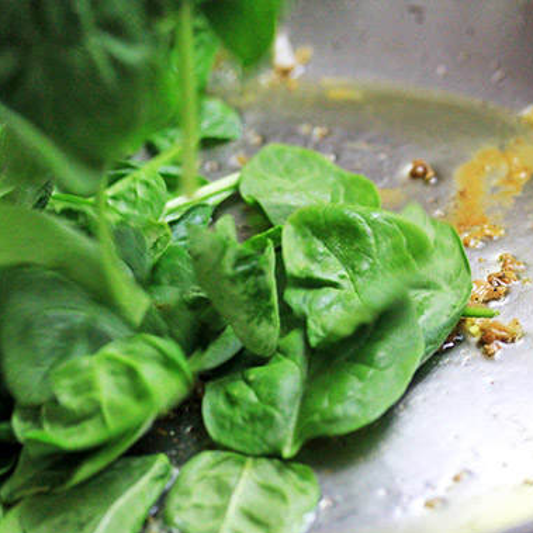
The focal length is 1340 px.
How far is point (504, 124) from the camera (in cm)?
38.5
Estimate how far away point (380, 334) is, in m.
0.28
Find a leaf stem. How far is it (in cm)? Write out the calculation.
Pixel: (203, 196)
Edges: (163, 215), (239, 176)
Span in pixels = √((239 − 163)² + (215 − 176)²) = 85 px
Physical span ≈ 2.2 cm
Depth = focal length × physical span / span in pixels = 1340 × 2.2 / 85 = 34.7 cm
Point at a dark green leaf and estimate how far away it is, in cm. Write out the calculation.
Pixel: (315, 387)
Edges: (208, 432), (422, 345)
Span in pixels = √((422 − 208)² + (432 − 345)²) = 231 px
Physical span ≈ 4.7 cm
Depth = focal length × physical span / span in pixels = 1340 × 4.7 / 231 = 27.3 cm
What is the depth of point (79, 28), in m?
0.22
